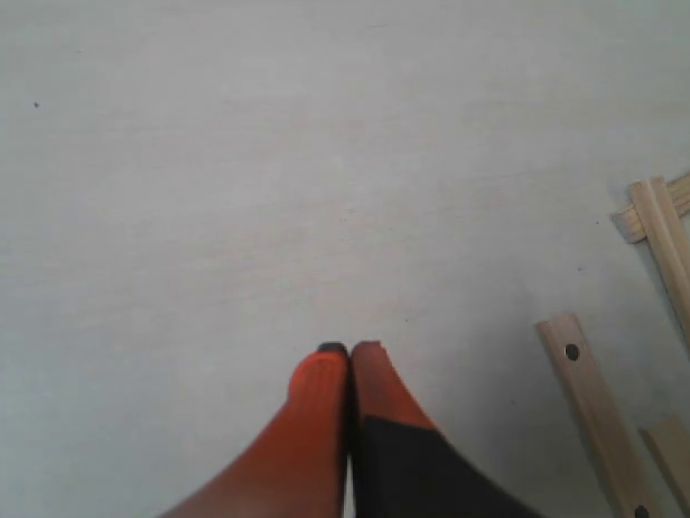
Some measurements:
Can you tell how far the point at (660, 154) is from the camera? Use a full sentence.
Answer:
The point at (660, 154) has a depth from the camera of 12.8 in.
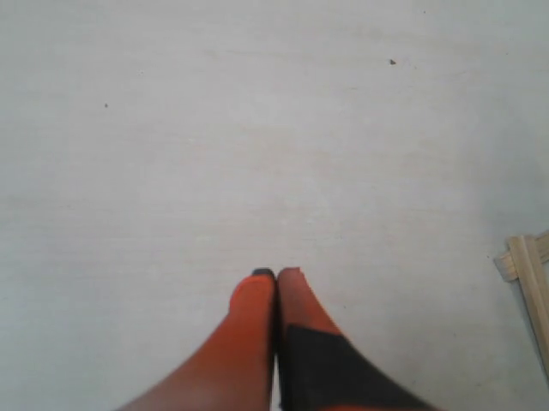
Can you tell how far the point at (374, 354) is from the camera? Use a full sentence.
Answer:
The point at (374, 354) has a depth from the camera of 10.4 in.
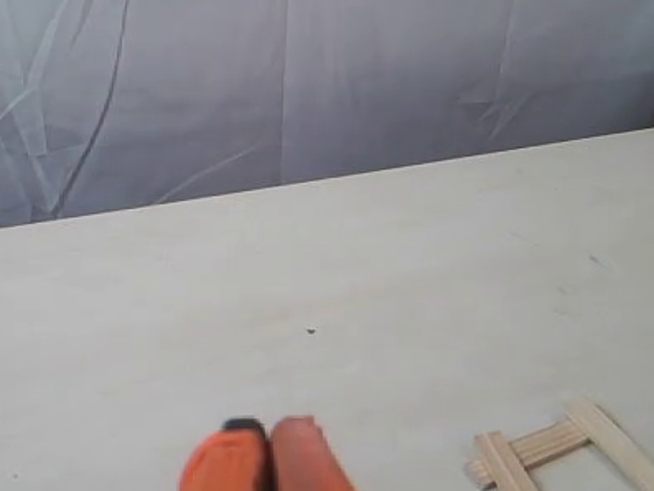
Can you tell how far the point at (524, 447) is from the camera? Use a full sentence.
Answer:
The point at (524, 447) has a depth from the camera of 20.0 in.
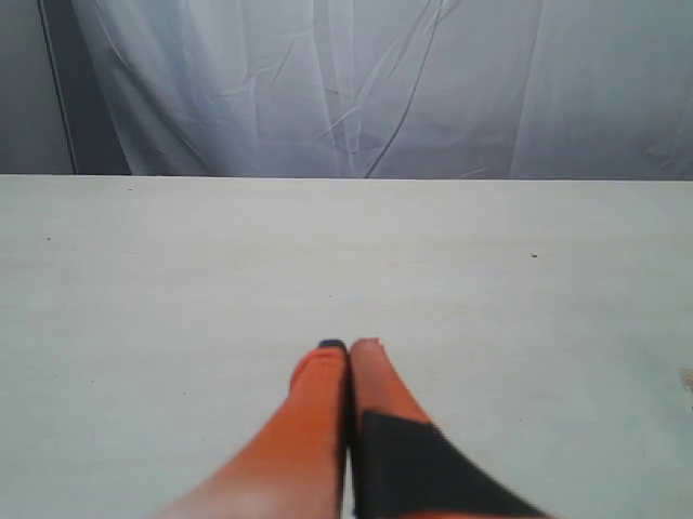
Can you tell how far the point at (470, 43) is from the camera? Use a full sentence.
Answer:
The point at (470, 43) has a depth from the camera of 29.5 in.
